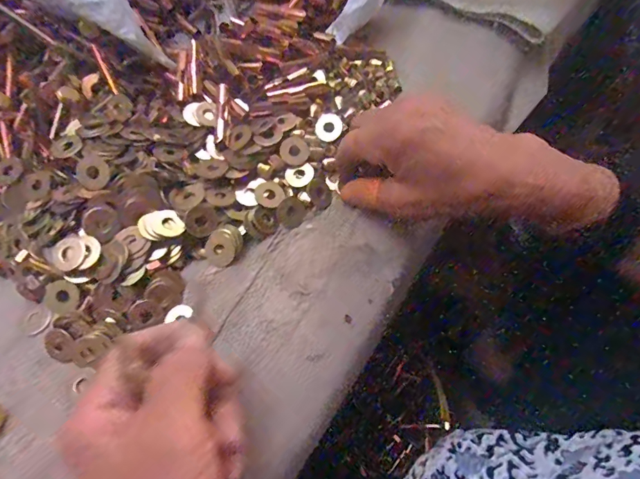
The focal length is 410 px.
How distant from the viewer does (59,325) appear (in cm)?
25.0

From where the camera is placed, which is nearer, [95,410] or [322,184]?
[95,410]

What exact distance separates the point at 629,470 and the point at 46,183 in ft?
1.284

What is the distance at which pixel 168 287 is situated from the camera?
0.263 meters

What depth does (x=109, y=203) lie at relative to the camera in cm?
26.0

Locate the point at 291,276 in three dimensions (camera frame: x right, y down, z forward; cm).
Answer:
(-1.9, 2.5, 27.5)

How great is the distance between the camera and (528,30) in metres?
0.328

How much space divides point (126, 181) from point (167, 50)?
0.146 m

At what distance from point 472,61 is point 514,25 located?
3.9 cm

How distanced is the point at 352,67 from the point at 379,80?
2.6 centimetres

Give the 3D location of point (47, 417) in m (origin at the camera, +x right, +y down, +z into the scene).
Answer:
(-0.154, 0.101, 0.233)

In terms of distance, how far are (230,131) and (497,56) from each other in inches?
9.20

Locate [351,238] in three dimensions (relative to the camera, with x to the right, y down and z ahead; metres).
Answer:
(0.022, -0.001, 0.286)

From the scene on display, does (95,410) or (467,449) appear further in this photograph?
(467,449)

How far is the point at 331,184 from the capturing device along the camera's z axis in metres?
0.305

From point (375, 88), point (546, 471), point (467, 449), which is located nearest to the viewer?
point (546, 471)

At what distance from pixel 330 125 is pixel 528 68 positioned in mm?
178

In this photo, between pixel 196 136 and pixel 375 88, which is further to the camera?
pixel 375 88

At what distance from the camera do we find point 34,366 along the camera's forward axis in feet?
0.826

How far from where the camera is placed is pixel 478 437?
29.9cm

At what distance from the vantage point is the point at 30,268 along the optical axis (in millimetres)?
255

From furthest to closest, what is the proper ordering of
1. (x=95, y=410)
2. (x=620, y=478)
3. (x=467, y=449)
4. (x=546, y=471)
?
1. (x=467, y=449)
2. (x=546, y=471)
3. (x=620, y=478)
4. (x=95, y=410)

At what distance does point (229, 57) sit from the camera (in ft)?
1.034
